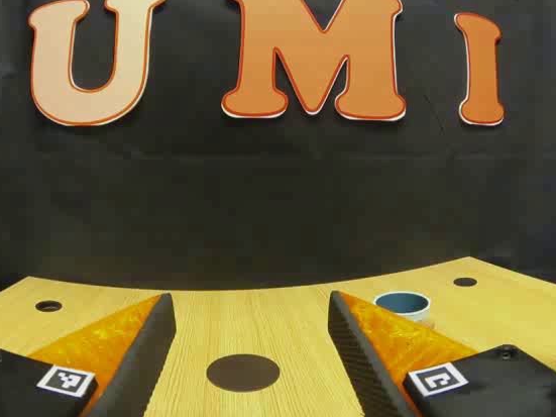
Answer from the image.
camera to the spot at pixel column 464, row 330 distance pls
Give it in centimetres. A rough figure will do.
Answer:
40 cm.
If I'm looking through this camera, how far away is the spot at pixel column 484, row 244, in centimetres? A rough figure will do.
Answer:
68 cm.
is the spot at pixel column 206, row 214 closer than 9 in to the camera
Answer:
Nope.
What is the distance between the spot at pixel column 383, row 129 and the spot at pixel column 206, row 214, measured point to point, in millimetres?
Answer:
393 mm.
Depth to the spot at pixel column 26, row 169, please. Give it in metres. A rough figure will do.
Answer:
0.52 m.
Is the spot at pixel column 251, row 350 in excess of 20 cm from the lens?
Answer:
Yep.
